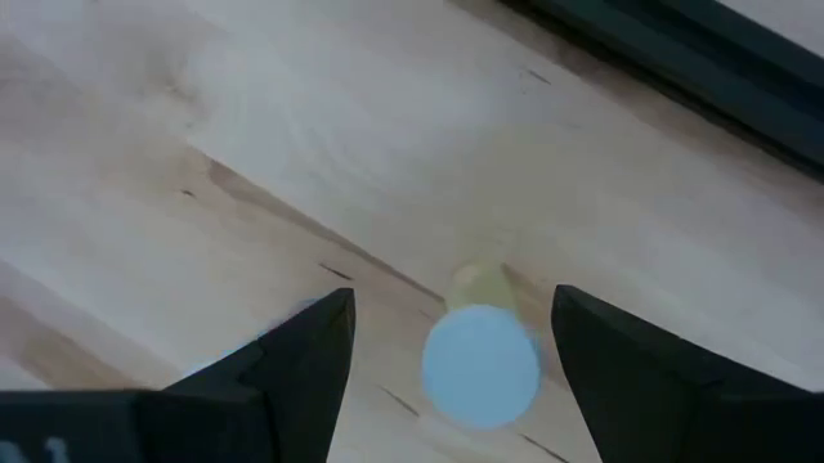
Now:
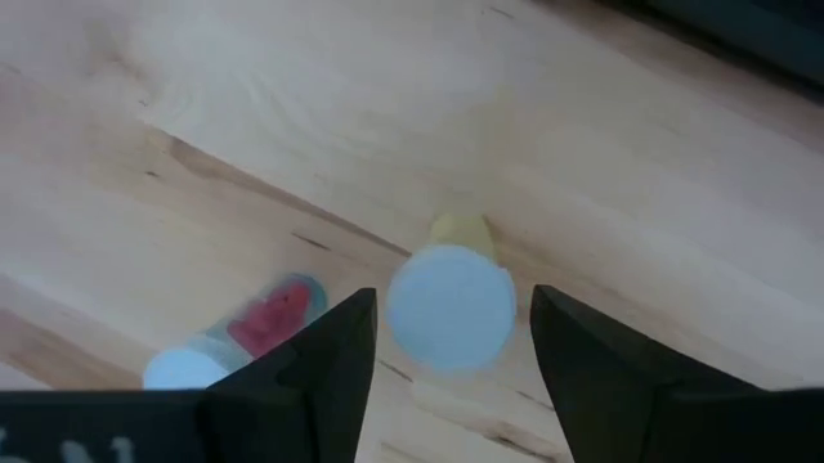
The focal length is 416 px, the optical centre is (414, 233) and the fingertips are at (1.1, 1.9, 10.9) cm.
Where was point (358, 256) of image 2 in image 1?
[381, 291]
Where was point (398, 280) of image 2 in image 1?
[435, 330]
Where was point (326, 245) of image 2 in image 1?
[350, 275]
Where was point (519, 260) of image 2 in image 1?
[535, 307]
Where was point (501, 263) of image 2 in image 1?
[521, 314]
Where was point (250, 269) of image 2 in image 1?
[273, 294]
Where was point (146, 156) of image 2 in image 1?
[183, 175]
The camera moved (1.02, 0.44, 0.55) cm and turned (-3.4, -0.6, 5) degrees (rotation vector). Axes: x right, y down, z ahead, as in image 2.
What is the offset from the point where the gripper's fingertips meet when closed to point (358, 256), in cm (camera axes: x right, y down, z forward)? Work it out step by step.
In image 1: (381, 291)
Lens distortion: small
With the camera's turn undone = (381, 291) rotated by (3.4, 0.6, -5) degrees = (390, 268)
Disparity in x = 390 - 358 = 32 px
Pixels from centre = 390 - 414 = -24 px
Depth = (focal length * move right - pixels from centre * move ahead) / disparity = (416 * 1.02 - (-24) * 0.55) / 32 = (424.32 - (-13.2)) / 32 = 437.52 / 32 = 13.7 cm
Right of the camera = (x - centre x) * depth / focal length = (358 - 414) * 13.7 / 416 = -1.8 cm
Down from the camera = (y - centre y) * depth / focal length = (256 - 233) * 13.7 / 416 = 0.8 cm
From the fingertips = (right, down, depth) - fingertips = (-1.8, 0.8, 13.7) - (1.1, 1.9, 10.9) = (-2.9, -1.1, 2.8) cm
Would closing now pinch that exact spot? no
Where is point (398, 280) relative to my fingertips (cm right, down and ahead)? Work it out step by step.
In image 1: (435, 330)
Lens distortion: small
With the camera's turn undone = (435, 330) rotated by (3.4, 0.6, -5) degrees = (446, 302)
Disparity in x = 446 - 398 = 48 px
Pixels from centre = 446 - 414 = 32 px
Depth = (focal length * move right - pixels from centre * move ahead) / disparity = (416 * 1.02 - 32 * 0.55) / 48 = (424.32 - 17.6) / 48 = 406.72 / 48 = 8.5 cm
Right of the camera = (x - centre x) * depth / focal length = (398 - 414) * 8.5 / 416 = -0.3 cm
Down from the camera = (y - centre y) * depth / focal length = (280 - 233) * 8.5 / 416 = 1.0 cm
From the fingertips = (right, down, depth) - fingertips = (-0.3, 1.0, 8.5) - (1.1, 1.9, 10.9) = (-1.4, -0.9, -2.4) cm
Would closing now pinch that exact spot? maybe
